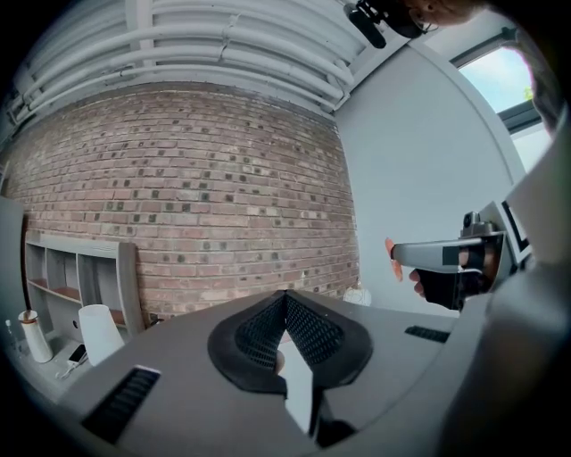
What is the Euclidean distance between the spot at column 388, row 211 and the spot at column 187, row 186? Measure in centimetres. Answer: It comes to 121.8 cm.
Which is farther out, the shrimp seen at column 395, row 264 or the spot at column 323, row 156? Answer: The spot at column 323, row 156 is further away.
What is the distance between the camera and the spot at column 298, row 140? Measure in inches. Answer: It's roughly 34.9 in from the lens.
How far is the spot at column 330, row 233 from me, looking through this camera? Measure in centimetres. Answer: I'd estimate 87.7 cm.
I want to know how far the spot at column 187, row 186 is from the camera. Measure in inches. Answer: Close to 21.7 in.
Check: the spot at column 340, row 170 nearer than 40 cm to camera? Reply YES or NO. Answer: NO
